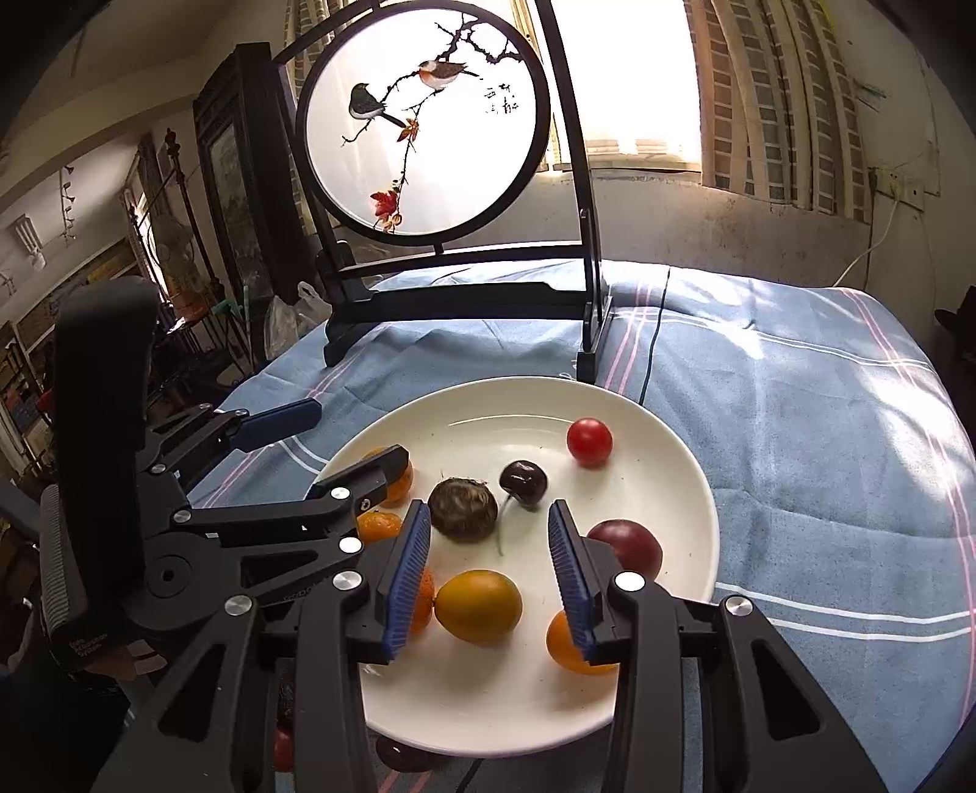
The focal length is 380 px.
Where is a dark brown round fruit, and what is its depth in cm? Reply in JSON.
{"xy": [462, 508], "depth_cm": 21.7}
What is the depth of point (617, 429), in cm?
24.6
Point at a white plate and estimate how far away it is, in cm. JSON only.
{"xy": [690, 464], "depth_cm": 19.5}
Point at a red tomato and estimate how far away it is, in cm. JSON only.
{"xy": [589, 441], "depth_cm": 23.6}
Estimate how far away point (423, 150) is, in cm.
31.4
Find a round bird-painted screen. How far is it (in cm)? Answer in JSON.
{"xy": [427, 122], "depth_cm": 29.2}
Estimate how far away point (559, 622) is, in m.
0.14
